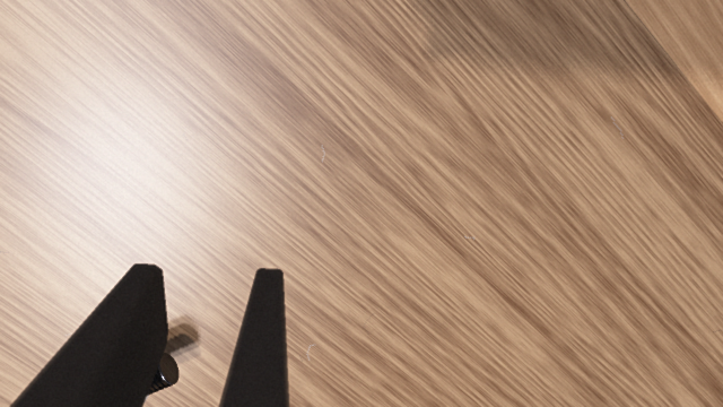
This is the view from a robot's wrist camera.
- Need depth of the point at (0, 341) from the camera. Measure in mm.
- Its depth is about 266 millimeters.
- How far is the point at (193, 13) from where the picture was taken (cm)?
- About 20.9 centimeters from the camera.
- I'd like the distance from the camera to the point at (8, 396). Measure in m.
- 0.278 meters.
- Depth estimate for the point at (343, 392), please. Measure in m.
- Estimated at 0.276 meters.
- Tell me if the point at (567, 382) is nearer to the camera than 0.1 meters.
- No
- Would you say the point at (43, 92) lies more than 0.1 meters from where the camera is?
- Yes
